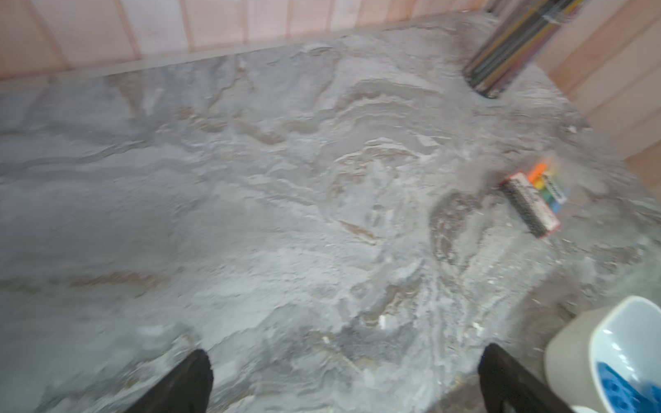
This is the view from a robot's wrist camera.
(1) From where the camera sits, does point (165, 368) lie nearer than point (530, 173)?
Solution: yes
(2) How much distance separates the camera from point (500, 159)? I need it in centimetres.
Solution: 43.3 cm
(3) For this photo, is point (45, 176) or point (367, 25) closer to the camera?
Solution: point (45, 176)
